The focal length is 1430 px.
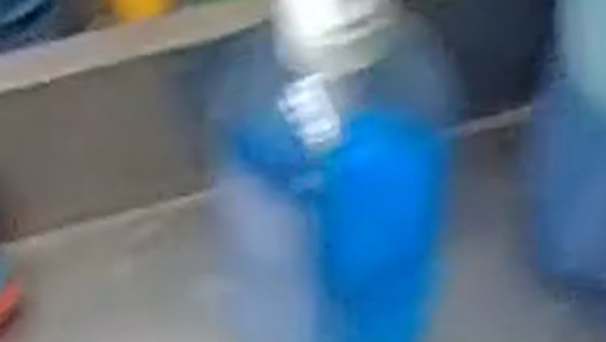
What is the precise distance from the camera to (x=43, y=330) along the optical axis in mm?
657

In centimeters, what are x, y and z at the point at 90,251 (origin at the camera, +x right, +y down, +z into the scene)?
(-9.9, 3.8, 66.4)

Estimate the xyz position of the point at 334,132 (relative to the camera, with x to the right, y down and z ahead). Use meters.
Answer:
(0.012, -0.015, 0.548)

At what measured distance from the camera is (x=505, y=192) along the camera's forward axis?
0.665 meters

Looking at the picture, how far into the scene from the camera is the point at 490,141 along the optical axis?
0.659m

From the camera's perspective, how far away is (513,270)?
2.198 ft

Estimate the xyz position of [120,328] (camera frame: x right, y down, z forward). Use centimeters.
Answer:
(-8.6, 7.4, 66.9)

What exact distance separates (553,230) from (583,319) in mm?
44

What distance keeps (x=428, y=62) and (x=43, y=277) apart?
216mm

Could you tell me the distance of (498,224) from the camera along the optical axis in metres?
0.669

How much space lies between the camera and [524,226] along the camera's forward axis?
2.182 feet

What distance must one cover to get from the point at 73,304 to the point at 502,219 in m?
0.202

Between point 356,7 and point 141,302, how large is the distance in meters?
0.244

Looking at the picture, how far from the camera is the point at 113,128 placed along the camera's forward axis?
0.662 meters

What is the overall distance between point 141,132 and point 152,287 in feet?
0.242

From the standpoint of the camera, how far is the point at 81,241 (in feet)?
2.176

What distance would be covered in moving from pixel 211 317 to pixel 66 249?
0.249 ft

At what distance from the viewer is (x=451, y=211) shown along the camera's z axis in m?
0.674
